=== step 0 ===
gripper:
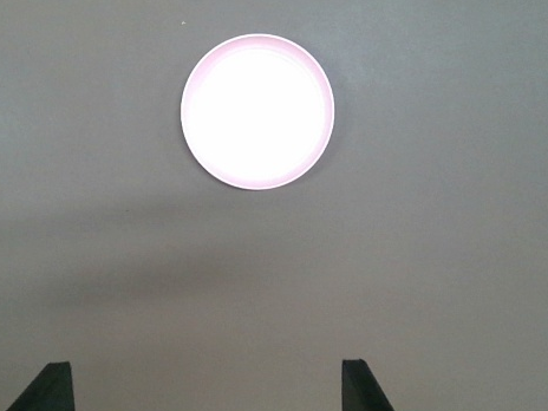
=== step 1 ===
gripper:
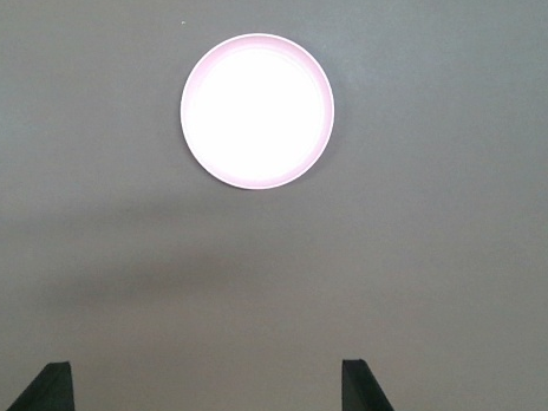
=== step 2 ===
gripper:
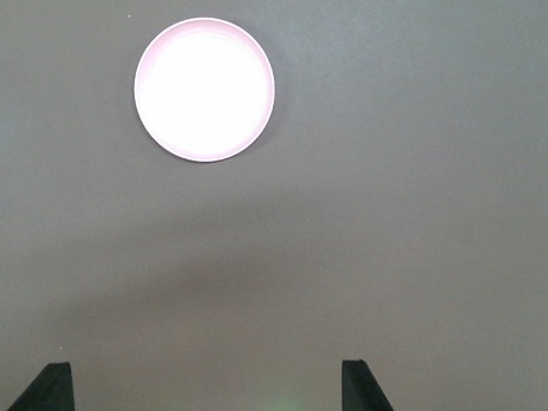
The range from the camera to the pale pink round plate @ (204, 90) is 64.5 cm.
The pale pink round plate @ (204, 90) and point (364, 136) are 24.3 cm apart.
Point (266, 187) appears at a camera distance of 69.2 cm.
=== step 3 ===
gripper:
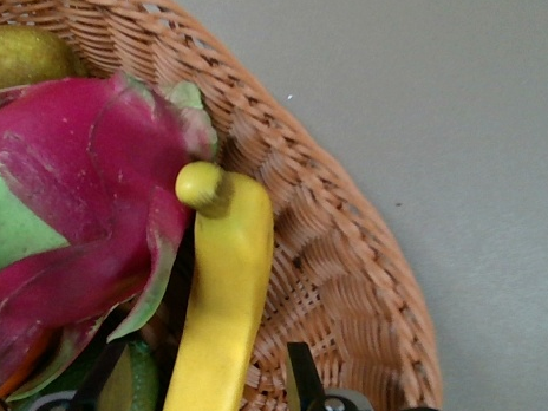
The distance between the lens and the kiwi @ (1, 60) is 19.9 cm.
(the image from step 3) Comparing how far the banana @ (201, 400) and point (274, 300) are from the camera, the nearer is the banana @ (201, 400).
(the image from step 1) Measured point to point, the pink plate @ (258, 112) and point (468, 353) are 46.8 cm apart.
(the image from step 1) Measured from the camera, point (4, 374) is 66.1 cm away.
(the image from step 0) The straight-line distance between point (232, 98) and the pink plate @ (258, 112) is 3.9 cm.
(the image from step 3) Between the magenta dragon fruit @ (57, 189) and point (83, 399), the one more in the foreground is point (83, 399).
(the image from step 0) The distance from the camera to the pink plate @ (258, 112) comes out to 59.9 cm.
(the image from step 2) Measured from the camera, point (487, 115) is 69.2 cm away.
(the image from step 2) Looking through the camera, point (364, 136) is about 68.6 cm away.
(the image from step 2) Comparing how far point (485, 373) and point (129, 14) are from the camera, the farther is point (485, 373).
